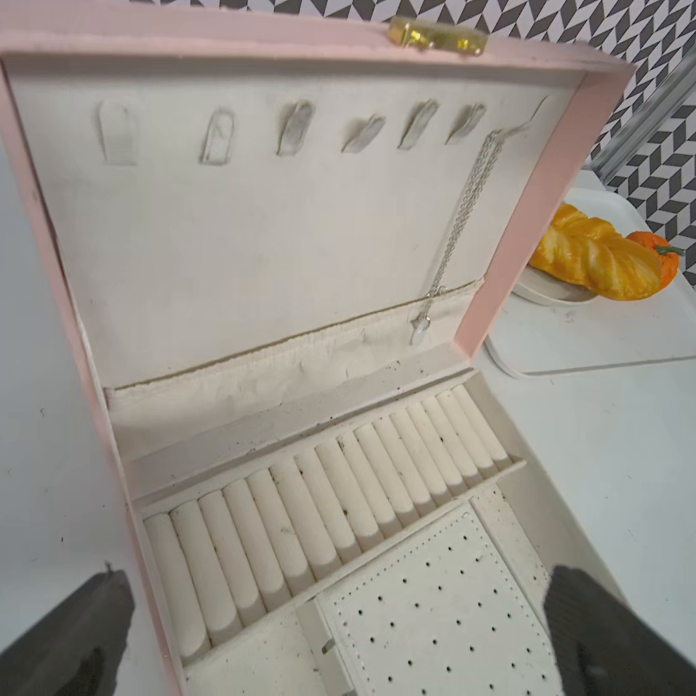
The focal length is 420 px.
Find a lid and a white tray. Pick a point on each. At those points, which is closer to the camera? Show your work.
Lid: at (245, 219), depth ≈ 16.2 cm
White tray: at (543, 340), depth ≈ 45.5 cm
Compare the depths: 16.2 < 45.5
Closer to the camera: lid
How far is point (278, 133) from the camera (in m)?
0.14
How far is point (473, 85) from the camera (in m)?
0.17
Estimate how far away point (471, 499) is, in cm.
27.1
